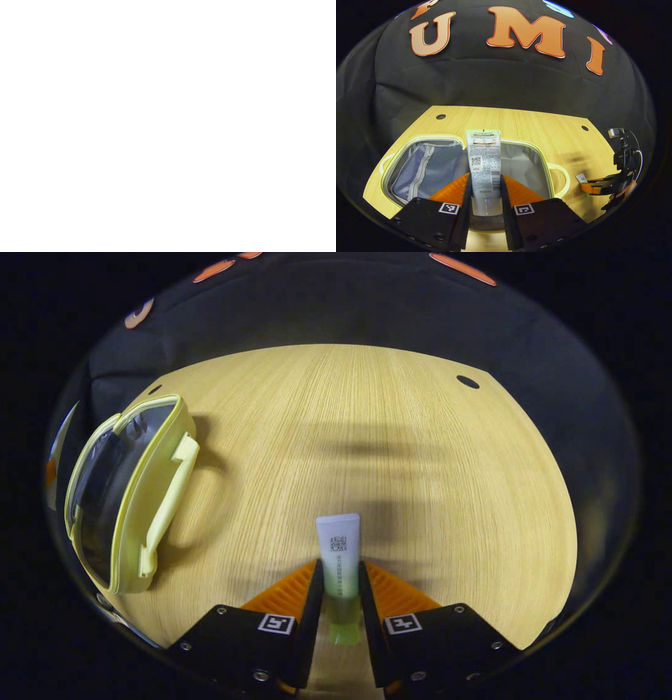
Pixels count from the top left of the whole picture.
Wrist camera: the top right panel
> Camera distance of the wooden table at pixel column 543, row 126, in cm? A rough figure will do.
55 centimetres
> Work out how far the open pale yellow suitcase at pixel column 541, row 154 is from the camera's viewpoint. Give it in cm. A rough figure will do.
30 centimetres
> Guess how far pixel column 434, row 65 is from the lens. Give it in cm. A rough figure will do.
43 centimetres
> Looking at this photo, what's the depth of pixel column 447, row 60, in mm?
422 millimetres
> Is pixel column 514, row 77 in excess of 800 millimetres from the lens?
No
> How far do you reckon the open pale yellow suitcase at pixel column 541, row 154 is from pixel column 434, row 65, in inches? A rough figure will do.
26 inches
